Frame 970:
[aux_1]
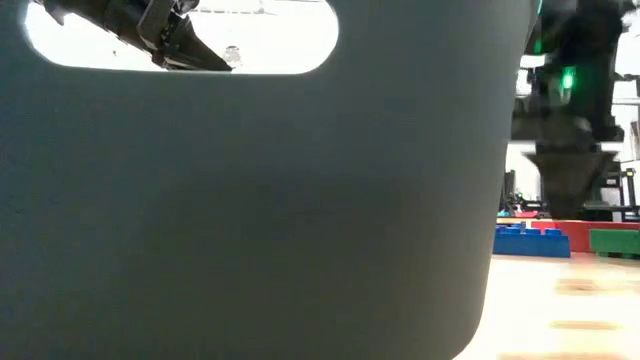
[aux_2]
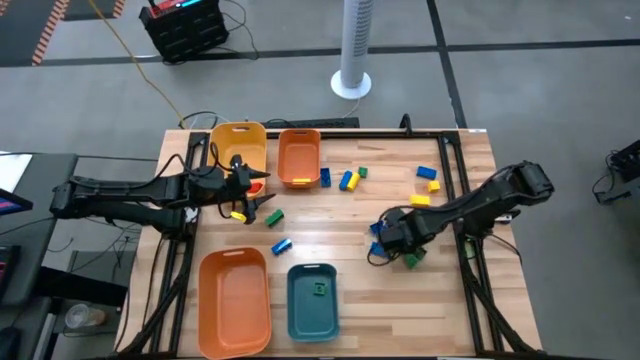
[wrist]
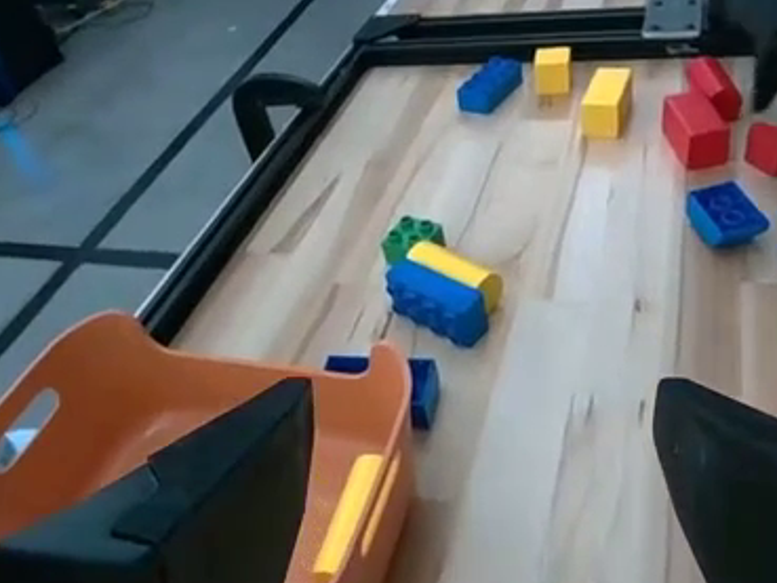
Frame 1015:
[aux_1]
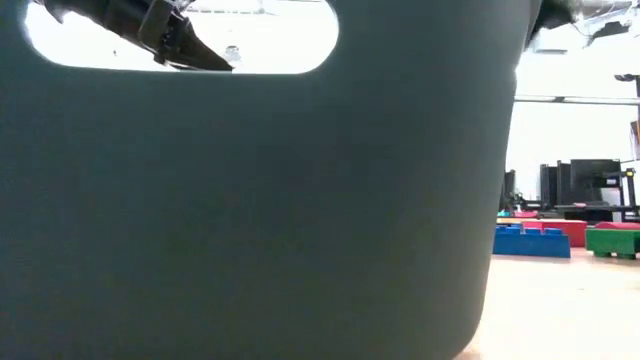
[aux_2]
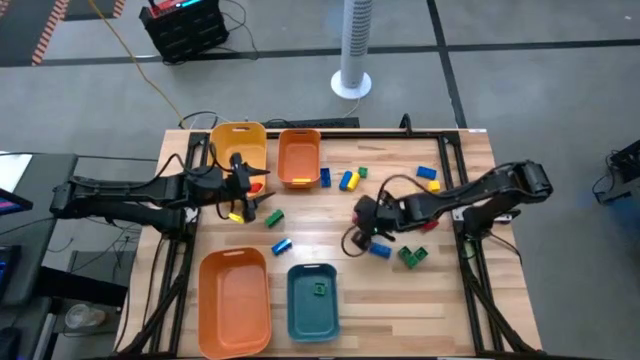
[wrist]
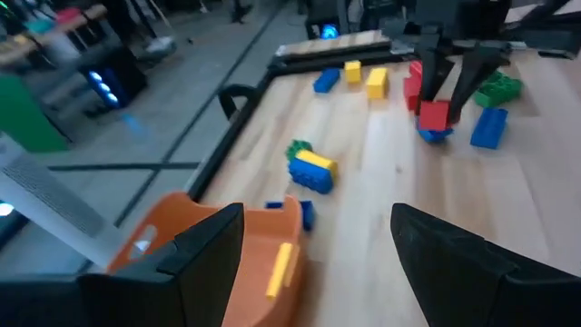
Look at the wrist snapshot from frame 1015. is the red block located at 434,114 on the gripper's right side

yes

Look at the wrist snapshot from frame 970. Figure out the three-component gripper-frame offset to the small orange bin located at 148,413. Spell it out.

seventeen centimetres left, fifteen centimetres down, twenty-five centimetres forward

